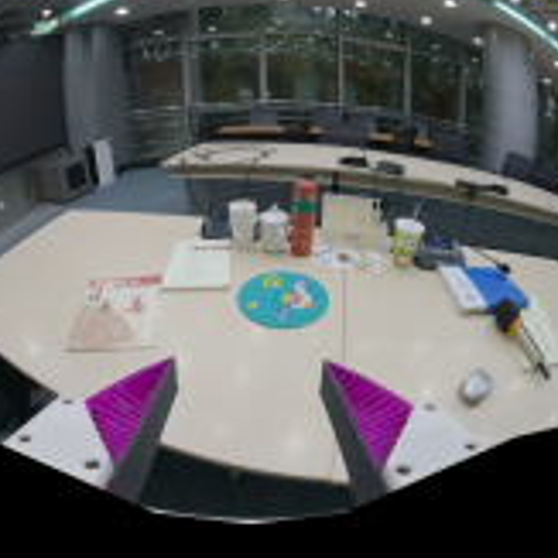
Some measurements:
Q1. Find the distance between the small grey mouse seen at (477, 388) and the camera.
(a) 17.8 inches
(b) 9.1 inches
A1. a

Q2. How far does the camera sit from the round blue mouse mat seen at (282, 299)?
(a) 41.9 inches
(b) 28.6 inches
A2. b

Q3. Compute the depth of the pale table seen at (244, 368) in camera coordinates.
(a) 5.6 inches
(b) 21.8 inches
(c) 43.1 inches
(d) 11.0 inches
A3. b

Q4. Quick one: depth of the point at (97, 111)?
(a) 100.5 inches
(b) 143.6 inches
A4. b

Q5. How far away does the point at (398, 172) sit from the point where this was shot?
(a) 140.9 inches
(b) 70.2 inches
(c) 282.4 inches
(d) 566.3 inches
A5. b

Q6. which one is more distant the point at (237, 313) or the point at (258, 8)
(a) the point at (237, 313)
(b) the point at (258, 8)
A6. b

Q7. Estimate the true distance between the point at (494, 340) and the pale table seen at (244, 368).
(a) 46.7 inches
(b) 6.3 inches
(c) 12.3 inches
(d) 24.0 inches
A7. d

